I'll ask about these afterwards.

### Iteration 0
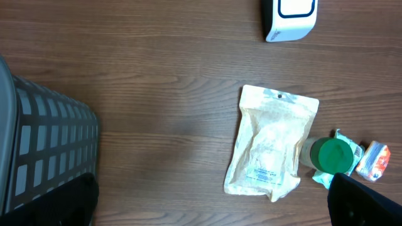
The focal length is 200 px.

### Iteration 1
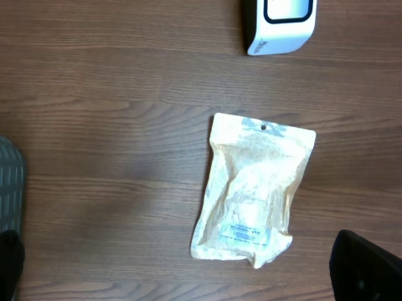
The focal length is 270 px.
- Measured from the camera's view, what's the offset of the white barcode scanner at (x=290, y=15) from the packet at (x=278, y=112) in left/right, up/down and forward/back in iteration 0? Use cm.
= 1.0 to the right, 18.5 up and 3.5 back
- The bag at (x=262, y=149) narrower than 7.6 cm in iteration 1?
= No
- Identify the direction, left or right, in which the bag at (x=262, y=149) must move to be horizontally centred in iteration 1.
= left
